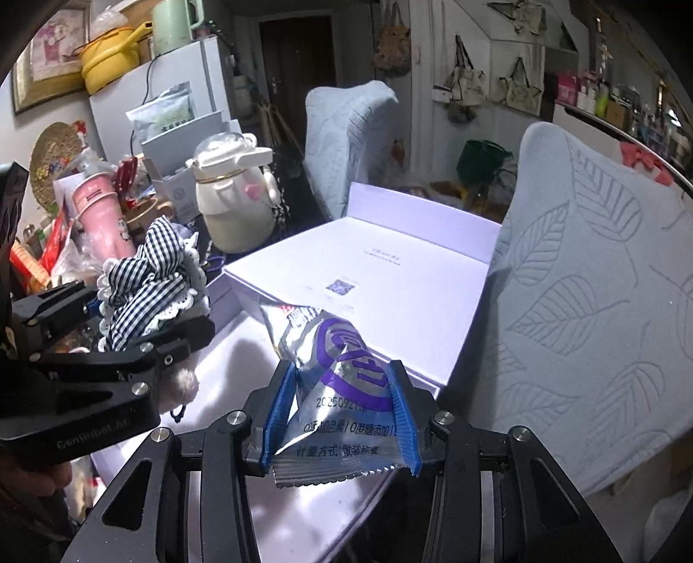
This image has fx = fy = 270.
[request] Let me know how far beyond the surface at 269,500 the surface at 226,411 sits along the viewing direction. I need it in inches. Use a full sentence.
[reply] The distance from the camera to the surface at 226,411 minus the distance to the surface at 269,500 comes out to 2.0 inches.
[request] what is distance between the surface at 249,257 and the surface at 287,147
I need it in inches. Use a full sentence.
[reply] The 3D distance between the surface at 249,257 and the surface at 287,147 comes to 27.4 inches.
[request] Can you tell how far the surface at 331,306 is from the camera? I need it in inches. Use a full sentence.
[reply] The camera sees the surface at 331,306 at a depth of 8.3 inches.
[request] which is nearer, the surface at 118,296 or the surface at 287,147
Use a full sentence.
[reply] Between the surface at 118,296 and the surface at 287,147, the lens is nearest to the surface at 118,296.
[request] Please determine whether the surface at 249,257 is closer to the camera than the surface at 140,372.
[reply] No
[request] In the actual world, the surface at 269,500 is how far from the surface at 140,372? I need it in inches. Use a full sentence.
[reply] From the surface at 269,500 to the surface at 140,372 it is 5.6 inches.
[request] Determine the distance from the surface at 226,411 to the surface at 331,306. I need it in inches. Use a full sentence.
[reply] The 3D distance between the surface at 226,411 and the surface at 331,306 comes to 5.2 inches.
